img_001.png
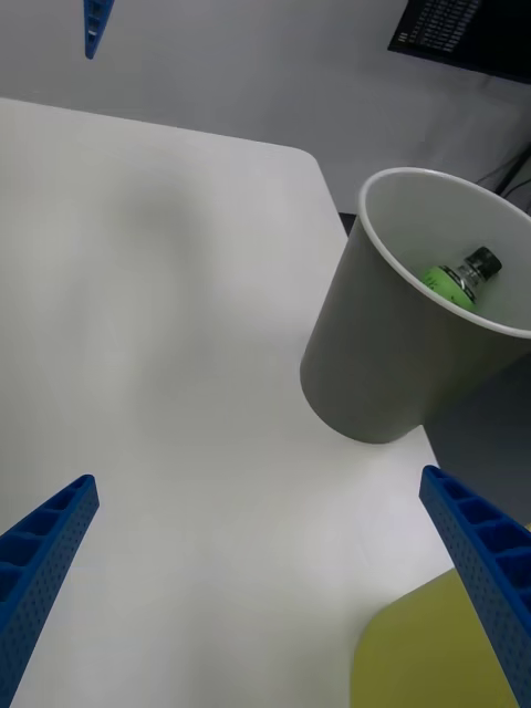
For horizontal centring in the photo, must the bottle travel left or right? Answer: Left.
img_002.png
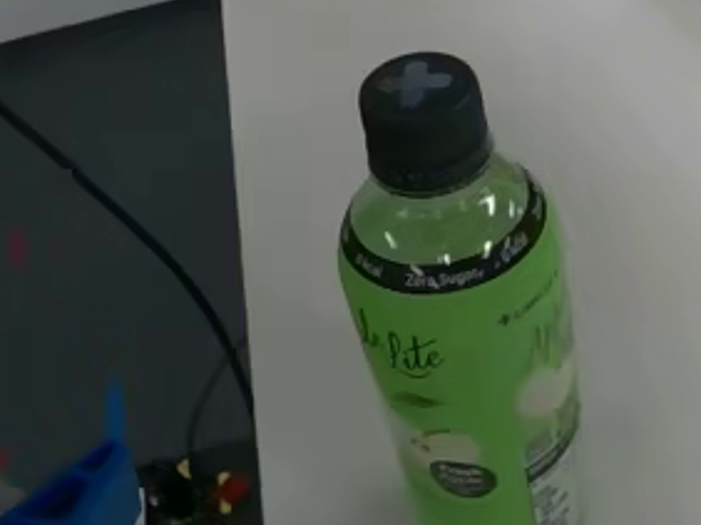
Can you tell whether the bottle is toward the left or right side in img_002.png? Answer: Right.
